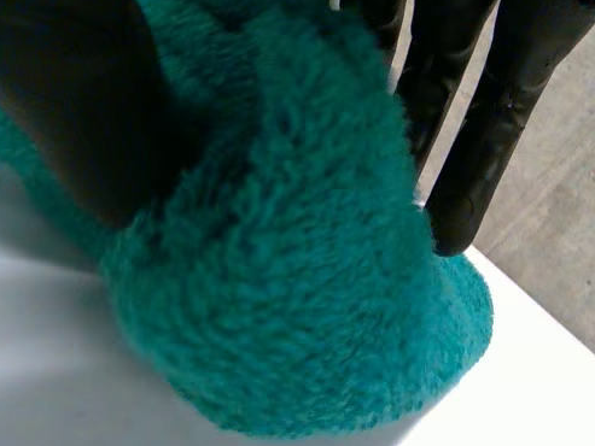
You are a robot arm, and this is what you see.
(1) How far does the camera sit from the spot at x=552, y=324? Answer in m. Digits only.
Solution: 0.502
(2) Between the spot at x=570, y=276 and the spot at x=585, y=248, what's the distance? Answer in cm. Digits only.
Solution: 3.6
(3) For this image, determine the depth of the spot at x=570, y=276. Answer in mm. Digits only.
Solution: 542
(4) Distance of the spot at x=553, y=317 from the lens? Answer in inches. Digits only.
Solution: 21.6
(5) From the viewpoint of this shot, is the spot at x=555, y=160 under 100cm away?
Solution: Yes
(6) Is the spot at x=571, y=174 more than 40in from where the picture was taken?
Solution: No
